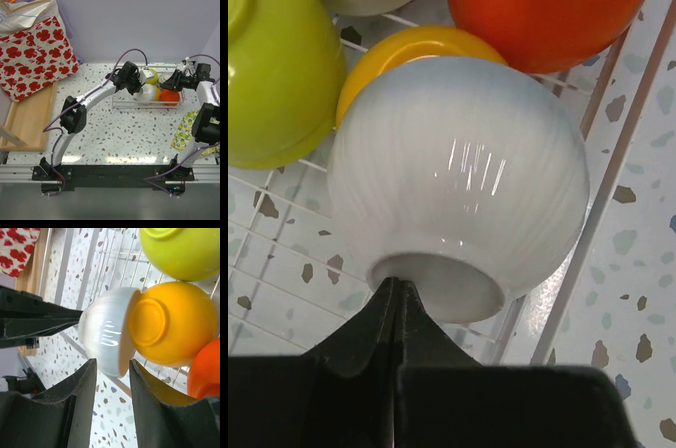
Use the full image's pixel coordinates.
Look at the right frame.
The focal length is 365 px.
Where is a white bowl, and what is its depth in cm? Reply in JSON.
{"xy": [460, 178], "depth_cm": 11.0}
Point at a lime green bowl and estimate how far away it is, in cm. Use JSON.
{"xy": [236, 75], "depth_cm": 15.9}
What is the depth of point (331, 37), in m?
0.193
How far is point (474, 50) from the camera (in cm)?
17.6
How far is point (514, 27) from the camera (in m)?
0.187
